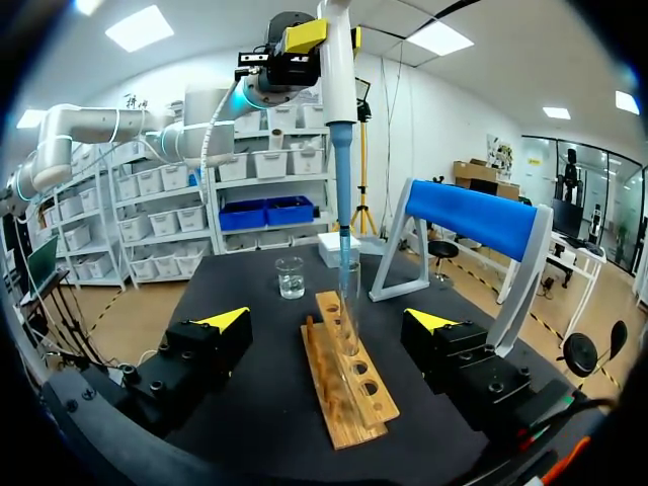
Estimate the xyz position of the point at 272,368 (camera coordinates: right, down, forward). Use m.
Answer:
(-0.090, 0.212, 0.292)

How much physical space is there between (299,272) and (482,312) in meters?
0.436

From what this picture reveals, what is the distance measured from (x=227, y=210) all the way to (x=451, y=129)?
3376 mm

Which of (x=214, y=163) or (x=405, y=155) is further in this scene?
(x=405, y=155)

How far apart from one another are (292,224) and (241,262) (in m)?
1.223

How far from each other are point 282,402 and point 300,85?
0.421 meters

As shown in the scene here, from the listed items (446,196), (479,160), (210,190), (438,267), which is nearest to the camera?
(446,196)

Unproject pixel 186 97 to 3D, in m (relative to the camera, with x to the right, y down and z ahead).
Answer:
(-0.242, -0.238, 0.245)

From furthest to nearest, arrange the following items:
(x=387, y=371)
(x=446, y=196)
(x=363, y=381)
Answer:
(x=446, y=196)
(x=387, y=371)
(x=363, y=381)

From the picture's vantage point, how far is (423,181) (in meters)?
0.366

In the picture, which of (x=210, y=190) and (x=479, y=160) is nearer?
(x=210, y=190)

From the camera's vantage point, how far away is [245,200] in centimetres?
224.2

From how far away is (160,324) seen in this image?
4.022 feet

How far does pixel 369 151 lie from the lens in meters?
2.422

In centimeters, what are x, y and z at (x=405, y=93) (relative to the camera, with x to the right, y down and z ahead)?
(105.5, -196.7, 231.0)

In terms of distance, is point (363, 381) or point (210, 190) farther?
point (210, 190)

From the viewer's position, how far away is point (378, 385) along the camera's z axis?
182 millimetres

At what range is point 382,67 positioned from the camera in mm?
2105

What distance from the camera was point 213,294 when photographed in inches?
19.02

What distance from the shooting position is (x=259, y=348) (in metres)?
0.331

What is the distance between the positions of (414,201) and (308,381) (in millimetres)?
363

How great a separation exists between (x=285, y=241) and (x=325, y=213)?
499 mm

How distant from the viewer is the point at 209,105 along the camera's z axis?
10.40 inches
